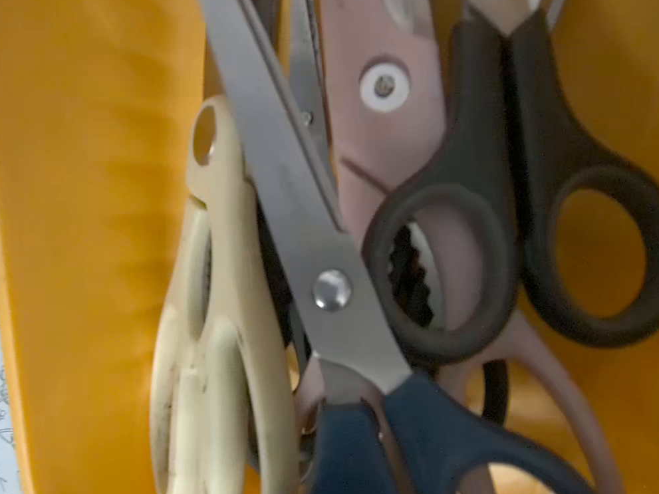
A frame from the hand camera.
Operator: does the point at x=636, y=77 exceed 20 cm in distance from the camera
Robot: No
Operator: Based on this photo, what's the distance between the point at x=542, y=102 and the point at x=636, y=77?
Robot: 3.3 cm
Operator: Figure out the depth difference between the point at x=136, y=238 and the closer point at x=28, y=445
Robot: 3.1 cm
